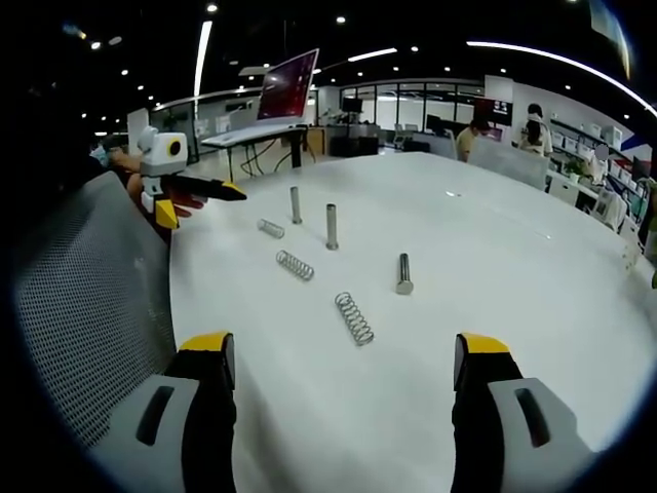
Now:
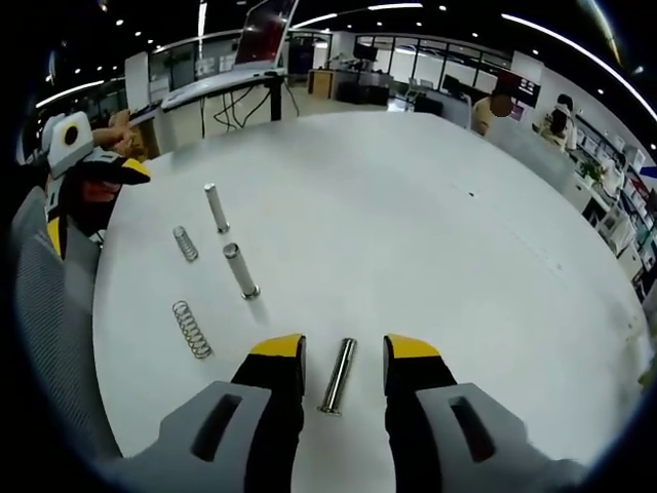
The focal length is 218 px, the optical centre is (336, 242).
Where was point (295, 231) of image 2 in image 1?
[348, 220]
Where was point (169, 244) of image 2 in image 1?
[254, 233]
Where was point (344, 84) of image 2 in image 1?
[336, 139]
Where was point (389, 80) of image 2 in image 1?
[376, 130]
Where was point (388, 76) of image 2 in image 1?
[375, 126]
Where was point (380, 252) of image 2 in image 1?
[404, 225]
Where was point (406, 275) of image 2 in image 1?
[423, 233]
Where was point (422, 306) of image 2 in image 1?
[437, 244]
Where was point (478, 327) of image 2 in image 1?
[477, 252]
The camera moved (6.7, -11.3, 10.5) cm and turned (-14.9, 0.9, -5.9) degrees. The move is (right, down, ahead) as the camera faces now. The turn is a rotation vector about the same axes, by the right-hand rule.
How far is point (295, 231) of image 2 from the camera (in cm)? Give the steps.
In image 1: (348, 220)
Lens distortion: small
Corrected for the turn = (348, 220) rotated by (14.9, -0.9, 5.9) degrees = (351, 161)
Shift in y = 161 - 231 = -70 px
Pixels from centre = 161 - 242 = -81 px
Depth = (focal length * move down - pixels from centre * move ahead) / shift = (218 * (-11.3) - (-81) * 10.5) / (-70) = (-2463.4 - (-850.5)) / (-70) = -1612.9 / (-70) = 23.0 cm
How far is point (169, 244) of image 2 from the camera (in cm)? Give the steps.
In image 1: (254, 233)
Lens distortion: too large to triangulate
Depth by eye: about 20.1 cm
